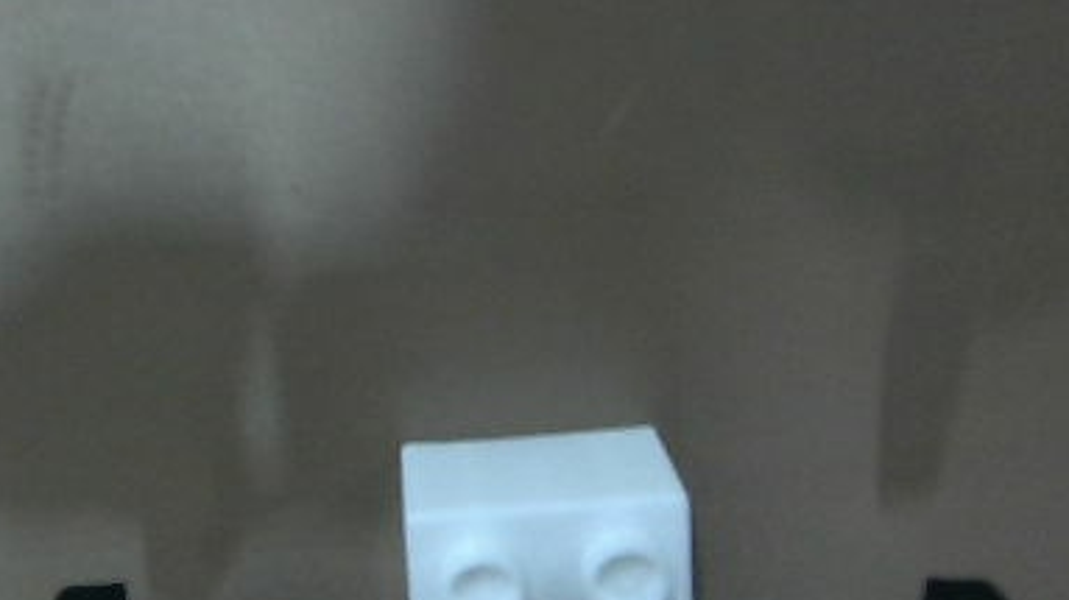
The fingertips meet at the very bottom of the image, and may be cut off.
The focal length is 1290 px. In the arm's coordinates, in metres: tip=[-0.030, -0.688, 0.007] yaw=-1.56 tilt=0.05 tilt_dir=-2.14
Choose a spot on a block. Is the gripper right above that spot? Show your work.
Block: pixel (542, 573)
Going straight down, the gripper lands at: (532, 597)
Offset right in the picture: about 0.001 m
Offset up in the picture: about 0.007 m
Picture right, in the arm's axes = (cos(yaw), sin(yaw)) = (cos(-1.56), sin(-1.56)) = (0.011, -1.000)
Picture up, in the arm's axes = (-sin(yaw), cos(yaw)) = (1.000, 0.011)
Move = offset right * picture right + offset up * picture up = 0.001 * (0.011, -1.000) + 0.007 * (1.000, 0.011) = (0.007, -0.001) m
Target = tip + move = (-0.030, -0.688) + (0.007, -0.001) = (-0.023, -0.689) m
Distance to move = sqrt(0.007^2 + (-0.001)^2) = 0.007 m
Lined up (within 0.02 m)? 0.007 < 0.02, so yes
